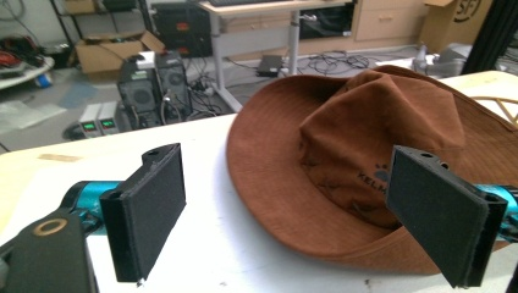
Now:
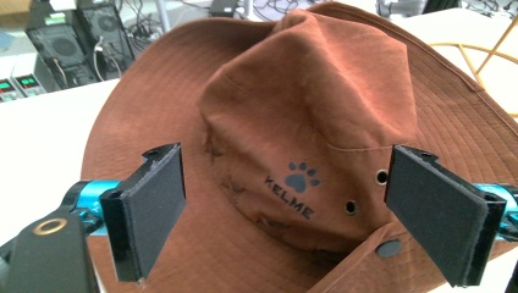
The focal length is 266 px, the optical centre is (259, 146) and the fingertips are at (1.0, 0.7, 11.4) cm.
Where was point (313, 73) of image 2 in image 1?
[393, 106]
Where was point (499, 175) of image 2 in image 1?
out of view
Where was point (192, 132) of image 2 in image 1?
[289, 151]
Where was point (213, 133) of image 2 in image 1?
[311, 149]
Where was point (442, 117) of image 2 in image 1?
[486, 150]
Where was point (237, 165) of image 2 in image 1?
[332, 169]
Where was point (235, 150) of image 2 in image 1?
[333, 157]
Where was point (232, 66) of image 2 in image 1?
[335, 102]
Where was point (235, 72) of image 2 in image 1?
[336, 107]
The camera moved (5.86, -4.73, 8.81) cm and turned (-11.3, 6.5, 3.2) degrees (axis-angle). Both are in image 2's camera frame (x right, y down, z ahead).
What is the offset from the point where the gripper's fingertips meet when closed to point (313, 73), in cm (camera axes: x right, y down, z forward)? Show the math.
Match in image 1: (393, 106)
Lens distortion: small
Corrected for the turn = (393, 106) rotated by (11.3, -6.5, -3.2) degrees = (359, 47)
Parallax in x = 359 - 313 = 46 px
Pixels from centre = 359 - 259 = 100 px
Depth = (focal length · move right - pixels from centre · move ahead) / parallax = (266 · 5.86 - 100 · 8.81) / 46 = (1558.76 - 881) / 46 = 677.76 / 46 = 14.7 cm
Right of the camera = (x - centre x) · depth / focal length = (313 - 259) · 14.7 / 266 = 3.0 cm
Down from the camera = (y - centre y) · depth / focal length = (73 - 146) · 14.7 / 266 = -4.0 cm
Offset = (right, down, depth) - fingertips = (3.0, -4.0, 14.7) - (1.0, 0.7, 11.4) = (2.0, -4.7, 3.3) cm
Between the fingers? no
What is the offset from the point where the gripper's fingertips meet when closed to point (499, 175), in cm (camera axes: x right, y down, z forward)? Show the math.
Match in image 1: out of view, so can't triangulate
Estimated depth ≈ 20.8 cm
Right of the camera ≈ 19.0 cm
Down from the camera ≈ 2.3 cm
Offset = (right, down, depth) - fingertips = (19.0, 2.3, 20.8) - (1.0, 0.7, 11.4) = (18.0, 1.6, 9.4) cm
Between the fingers? no
